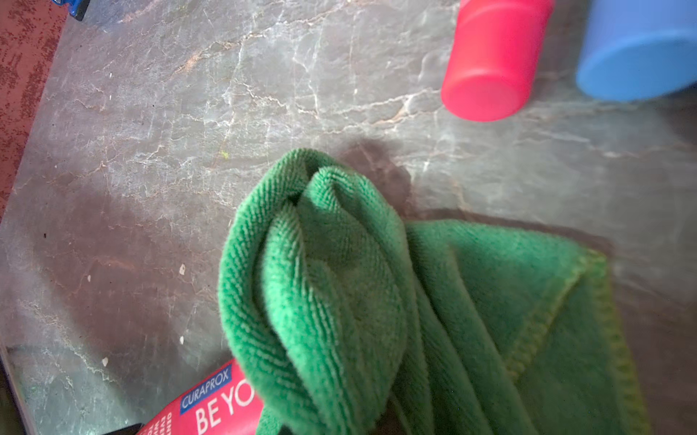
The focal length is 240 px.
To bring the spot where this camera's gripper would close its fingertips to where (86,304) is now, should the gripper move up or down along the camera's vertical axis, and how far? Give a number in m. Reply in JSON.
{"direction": "down", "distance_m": 0.030}

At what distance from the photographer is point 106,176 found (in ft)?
0.816

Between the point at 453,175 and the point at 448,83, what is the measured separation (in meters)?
0.035

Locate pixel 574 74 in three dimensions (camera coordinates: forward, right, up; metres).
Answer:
(0.091, 0.086, 0.049)

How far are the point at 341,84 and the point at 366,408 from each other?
0.136 metres

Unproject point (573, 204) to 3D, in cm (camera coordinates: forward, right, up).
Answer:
(8.6, 8.1, 0.3)

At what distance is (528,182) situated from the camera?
9.3cm

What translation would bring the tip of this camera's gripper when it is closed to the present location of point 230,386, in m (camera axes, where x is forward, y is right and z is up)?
(0.020, -0.054, -0.025)

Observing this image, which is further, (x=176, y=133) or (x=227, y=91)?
(x=176, y=133)

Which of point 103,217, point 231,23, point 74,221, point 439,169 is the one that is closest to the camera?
point 439,169

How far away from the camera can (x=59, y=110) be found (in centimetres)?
34.2

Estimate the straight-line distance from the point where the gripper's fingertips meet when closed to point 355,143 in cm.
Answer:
9.1

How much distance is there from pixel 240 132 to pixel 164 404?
0.179m

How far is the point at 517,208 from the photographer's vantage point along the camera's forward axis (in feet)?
0.306

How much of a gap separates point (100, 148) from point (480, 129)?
0.363 meters

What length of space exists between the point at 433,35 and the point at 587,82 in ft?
0.219

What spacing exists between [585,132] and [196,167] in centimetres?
22.2

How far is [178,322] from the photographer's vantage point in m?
0.169

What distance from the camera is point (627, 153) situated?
82mm

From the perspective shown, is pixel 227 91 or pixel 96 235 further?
pixel 96 235

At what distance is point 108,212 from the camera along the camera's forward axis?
0.776 ft

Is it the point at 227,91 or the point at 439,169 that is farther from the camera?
the point at 227,91

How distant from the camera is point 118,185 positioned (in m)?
0.235

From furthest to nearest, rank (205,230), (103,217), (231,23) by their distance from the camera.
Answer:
1. (103,217)
2. (231,23)
3. (205,230)

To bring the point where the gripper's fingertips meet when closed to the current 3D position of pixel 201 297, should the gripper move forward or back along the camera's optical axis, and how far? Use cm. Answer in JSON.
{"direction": "forward", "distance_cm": 6.8}

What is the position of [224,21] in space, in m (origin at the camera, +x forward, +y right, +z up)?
(0.195, -0.096, 0.143)

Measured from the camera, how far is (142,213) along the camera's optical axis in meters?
0.209
